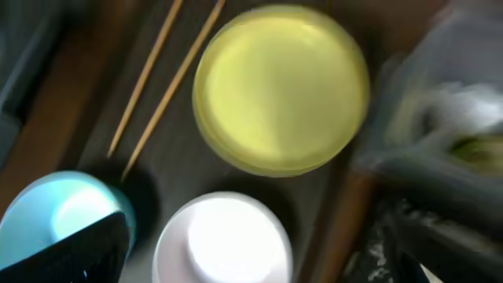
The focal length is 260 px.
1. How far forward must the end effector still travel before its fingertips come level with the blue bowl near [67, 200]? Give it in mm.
around 146 millimetres
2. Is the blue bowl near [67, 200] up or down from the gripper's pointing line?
down
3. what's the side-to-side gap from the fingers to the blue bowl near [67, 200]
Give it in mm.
left by 196 millimetres
